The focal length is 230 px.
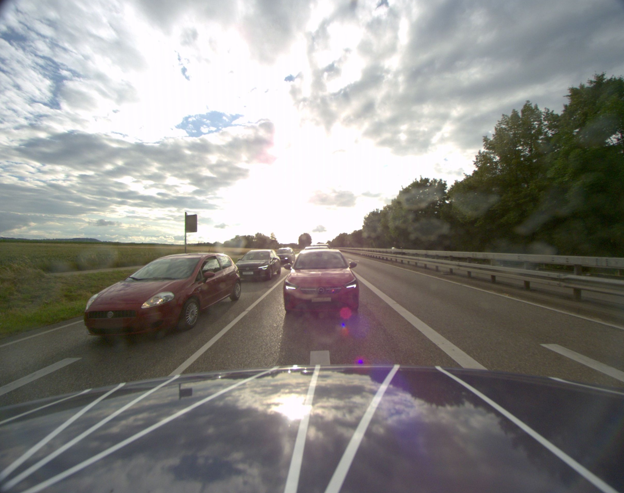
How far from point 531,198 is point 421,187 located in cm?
2370

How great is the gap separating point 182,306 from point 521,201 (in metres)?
23.7

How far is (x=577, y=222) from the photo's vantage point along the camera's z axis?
15.1 m

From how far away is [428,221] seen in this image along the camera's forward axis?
36594mm

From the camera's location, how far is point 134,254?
71.2ft

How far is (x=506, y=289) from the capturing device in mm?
7477

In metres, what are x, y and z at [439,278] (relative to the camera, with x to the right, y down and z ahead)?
(5.71, 1.42, 10.33)

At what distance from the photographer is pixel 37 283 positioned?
9309 millimetres

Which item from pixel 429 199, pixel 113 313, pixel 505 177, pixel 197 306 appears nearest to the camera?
pixel 113 313

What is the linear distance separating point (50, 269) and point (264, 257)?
1144 centimetres

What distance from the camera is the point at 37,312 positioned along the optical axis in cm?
753

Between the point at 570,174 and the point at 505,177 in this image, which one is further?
the point at 505,177

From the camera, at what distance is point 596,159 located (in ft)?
41.1

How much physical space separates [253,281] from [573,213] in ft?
69.3

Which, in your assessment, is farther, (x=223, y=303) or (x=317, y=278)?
(x=223, y=303)

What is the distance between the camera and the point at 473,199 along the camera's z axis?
2093cm

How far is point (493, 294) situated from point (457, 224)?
83.3 ft

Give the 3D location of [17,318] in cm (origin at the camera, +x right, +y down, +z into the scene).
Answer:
(-805, 198, 660)

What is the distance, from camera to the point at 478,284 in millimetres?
8596

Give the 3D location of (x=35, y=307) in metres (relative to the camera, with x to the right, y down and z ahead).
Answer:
(-9.03, 2.01, 7.88)

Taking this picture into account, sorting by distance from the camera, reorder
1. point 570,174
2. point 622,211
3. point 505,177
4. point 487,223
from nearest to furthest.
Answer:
1. point 570,174
2. point 622,211
3. point 505,177
4. point 487,223

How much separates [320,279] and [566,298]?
7017mm

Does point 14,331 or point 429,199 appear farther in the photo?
point 429,199
